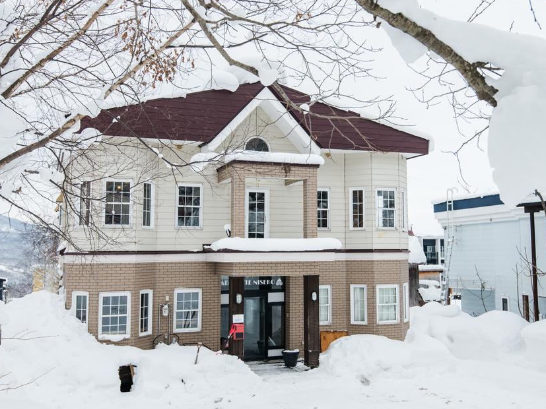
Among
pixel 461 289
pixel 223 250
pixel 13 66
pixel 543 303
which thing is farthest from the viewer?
pixel 461 289

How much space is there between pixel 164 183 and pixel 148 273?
2.98 metres

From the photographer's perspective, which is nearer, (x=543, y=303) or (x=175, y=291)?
(x=175, y=291)

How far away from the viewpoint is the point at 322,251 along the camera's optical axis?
15.8 meters

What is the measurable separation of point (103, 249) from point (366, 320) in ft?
30.4

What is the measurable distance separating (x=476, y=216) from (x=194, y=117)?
16908 millimetres

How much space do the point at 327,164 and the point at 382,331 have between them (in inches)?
247

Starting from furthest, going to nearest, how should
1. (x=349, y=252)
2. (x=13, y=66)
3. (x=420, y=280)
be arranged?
1. (x=420, y=280)
2. (x=349, y=252)
3. (x=13, y=66)

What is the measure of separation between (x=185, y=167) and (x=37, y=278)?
4076 cm

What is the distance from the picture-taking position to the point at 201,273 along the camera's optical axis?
16617 millimetres

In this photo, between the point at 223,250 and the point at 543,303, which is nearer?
the point at 223,250

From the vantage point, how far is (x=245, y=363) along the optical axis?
1557 centimetres

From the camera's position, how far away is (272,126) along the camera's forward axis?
56.8 feet

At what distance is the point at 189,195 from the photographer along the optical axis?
16668mm

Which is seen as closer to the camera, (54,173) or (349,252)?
(54,173)

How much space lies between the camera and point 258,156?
15.2 meters

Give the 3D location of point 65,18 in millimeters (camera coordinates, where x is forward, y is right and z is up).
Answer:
(7081, -2952, 2638)

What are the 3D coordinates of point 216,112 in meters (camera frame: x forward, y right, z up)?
(16.53, -1.89, 3.06)

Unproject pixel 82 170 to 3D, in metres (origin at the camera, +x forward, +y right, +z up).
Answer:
(14.71, -5.62, 1.00)

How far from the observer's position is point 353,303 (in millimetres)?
17931

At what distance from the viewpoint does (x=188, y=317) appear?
53.6ft

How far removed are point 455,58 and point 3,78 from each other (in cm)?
619

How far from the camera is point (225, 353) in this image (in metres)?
15.5
